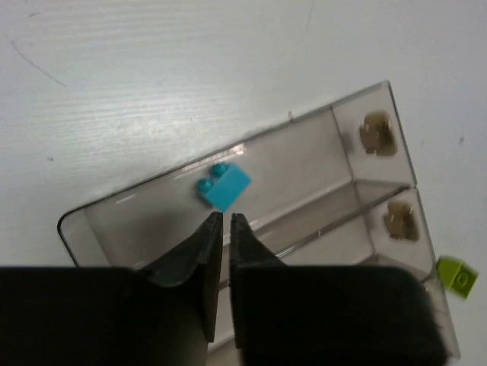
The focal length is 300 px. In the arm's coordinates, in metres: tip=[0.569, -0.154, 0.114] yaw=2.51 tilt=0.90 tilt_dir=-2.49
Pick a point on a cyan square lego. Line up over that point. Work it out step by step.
Cyan square lego: pixel (232, 183)
Where the gripper would land: (193, 203)
Offset right in the picture ≈ 0.021 m
Offset up in the picture ≈ 0.017 m
Picture right, in the arm's axes = (cos(yaw), sin(yaw)) = (cos(2.51), sin(2.51)) = (-0.807, 0.590)
Picture up, in the arm's axes = (-sin(yaw), cos(yaw)) = (-0.590, -0.807)
Move = offset right × picture right + offset up × picture up = 0.021 × (-0.807, 0.590) + 0.017 × (-0.590, -0.807) = (-0.027, -0.001) m
Target = tip + move = (0.569, -0.154) + (-0.027, -0.001) = (0.542, -0.155) m
Length of the move = √((-0.027)² + (-0.001)²) = 0.027 m
Lined up already (within 0.02 m)? 0.027 ≥ 0.02, so no
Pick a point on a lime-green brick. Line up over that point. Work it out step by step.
Lime-green brick: pixel (457, 276)
Where the gripper would land: (193, 203)
Offset right in the picture ≈ 0.272 m
Offset up in the picture ≈ -0.082 m
Picture right, in the arm's axes = (cos(yaw), sin(yaw)) = (cos(2.51), sin(2.51)) = (-0.807, 0.590)
Picture up, in the arm's axes = (-sin(yaw), cos(yaw)) = (-0.590, -0.807)
Move = offset right × picture right + offset up × picture up = 0.272 × (-0.807, 0.590) + (-0.082) × (-0.590, -0.807) = (-0.171, 0.227) m
Target = tip + move = (0.569, -0.154) + (-0.171, 0.227) = (0.398, 0.073) m
Length of the move = √((-0.171)² + 0.227²) = 0.284 m
Lined up already (within 0.02 m)? 0.284 ≥ 0.02, so no
